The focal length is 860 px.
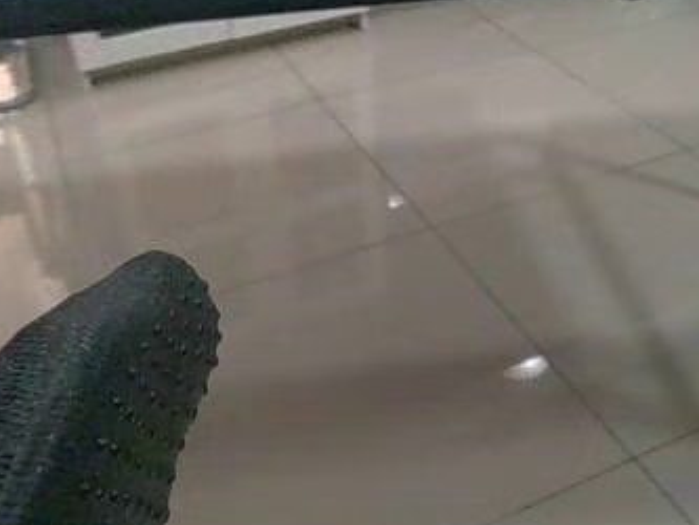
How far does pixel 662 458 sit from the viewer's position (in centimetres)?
97.6

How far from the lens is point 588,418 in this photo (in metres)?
1.030

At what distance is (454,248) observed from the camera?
4.264 ft

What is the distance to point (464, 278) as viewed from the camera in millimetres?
1245

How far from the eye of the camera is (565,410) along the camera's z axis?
104.1 centimetres
